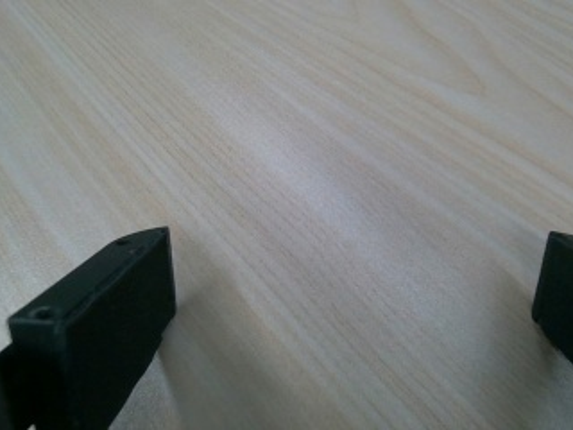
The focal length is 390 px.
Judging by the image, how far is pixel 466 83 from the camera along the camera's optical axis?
130mm

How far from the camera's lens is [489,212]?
0.354 feet

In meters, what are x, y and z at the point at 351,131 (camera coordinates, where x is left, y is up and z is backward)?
(-0.021, 0.027, -0.123)

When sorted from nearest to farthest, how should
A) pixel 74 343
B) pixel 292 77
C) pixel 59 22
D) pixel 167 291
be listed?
pixel 74 343, pixel 167 291, pixel 292 77, pixel 59 22

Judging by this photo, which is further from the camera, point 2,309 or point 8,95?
point 8,95

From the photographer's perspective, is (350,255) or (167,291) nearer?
(167,291)

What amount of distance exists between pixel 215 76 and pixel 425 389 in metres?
0.117

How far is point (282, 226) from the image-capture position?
110 mm

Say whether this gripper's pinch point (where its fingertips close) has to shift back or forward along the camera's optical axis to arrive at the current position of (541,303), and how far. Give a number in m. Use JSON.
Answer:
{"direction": "back", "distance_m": 0.022}

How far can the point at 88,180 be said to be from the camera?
0.122 m

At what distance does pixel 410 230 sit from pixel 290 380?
0.051 meters

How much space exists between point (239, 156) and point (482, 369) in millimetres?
89

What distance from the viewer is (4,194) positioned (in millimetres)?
121

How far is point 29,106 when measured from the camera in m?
0.137

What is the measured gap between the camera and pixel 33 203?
0.119m

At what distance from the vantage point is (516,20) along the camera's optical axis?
142 millimetres

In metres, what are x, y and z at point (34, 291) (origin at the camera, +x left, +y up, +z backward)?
(0.065, -0.020, -0.106)

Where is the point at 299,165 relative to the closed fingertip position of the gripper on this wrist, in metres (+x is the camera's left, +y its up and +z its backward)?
(0.013, 0.021, -0.008)

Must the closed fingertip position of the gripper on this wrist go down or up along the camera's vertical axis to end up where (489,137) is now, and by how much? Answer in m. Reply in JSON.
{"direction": "up", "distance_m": 0.031}

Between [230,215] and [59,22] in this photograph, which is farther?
[59,22]

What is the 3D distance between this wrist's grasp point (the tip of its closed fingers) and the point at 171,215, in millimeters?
50

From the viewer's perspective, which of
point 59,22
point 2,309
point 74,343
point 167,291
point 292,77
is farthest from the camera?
point 59,22

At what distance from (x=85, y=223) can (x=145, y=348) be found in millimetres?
56

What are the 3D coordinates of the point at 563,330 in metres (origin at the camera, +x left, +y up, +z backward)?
(-0.056, -0.024, -0.075)

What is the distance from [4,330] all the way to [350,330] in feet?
0.281

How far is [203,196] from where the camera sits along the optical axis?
11.6 centimetres
